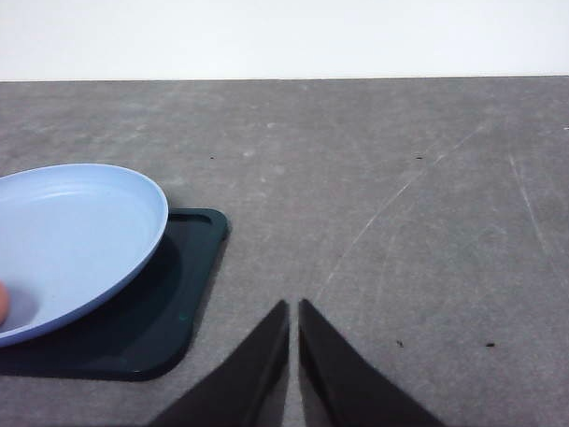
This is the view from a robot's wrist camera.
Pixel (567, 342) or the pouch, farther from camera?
not visible
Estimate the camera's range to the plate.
~13.7 inches
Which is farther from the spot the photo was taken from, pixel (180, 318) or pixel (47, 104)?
pixel (47, 104)
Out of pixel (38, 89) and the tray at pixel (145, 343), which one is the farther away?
pixel (38, 89)
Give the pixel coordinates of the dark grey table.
(405, 203)
